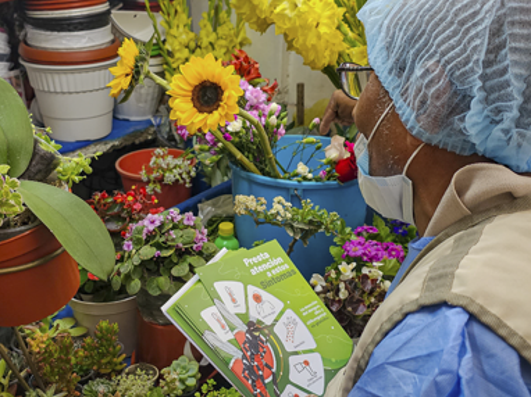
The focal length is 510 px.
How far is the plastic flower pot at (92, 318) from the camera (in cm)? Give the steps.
Opposite edges: (68, 303), (137, 303)
Physical size: about 17.0 cm
Size in the image = 137 - 68 = 69 px
Depth = focal length * physical size / size in the image = 510 * 17.0 / 69 = 125.7 cm
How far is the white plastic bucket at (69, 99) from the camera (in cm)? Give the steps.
Opposite edges: (20, 60), (117, 60)
Physical size: about 34.4 cm
Size in the image = 117 - 20 = 97 px
Depth = focal length * physical size / size in the image = 510 * 34.4 / 97 = 180.9 cm
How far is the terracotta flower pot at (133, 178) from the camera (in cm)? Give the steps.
Opposite edges: (118, 173), (194, 173)
Physical size: about 28.6 cm
Size in the image = 194 - 118 = 76 px
Depth = focal length * physical size / size in the image = 510 * 28.6 / 76 = 191.9 cm
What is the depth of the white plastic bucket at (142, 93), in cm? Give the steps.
Opposite edges: (162, 60), (114, 116)
Physical size: about 30.2 cm
Size in the image = sqrt((162 - 114)^2 + (116 - 60)^2) = 74 px
Depth = focal length * physical size / size in the image = 510 * 30.2 / 74 = 208.1 cm
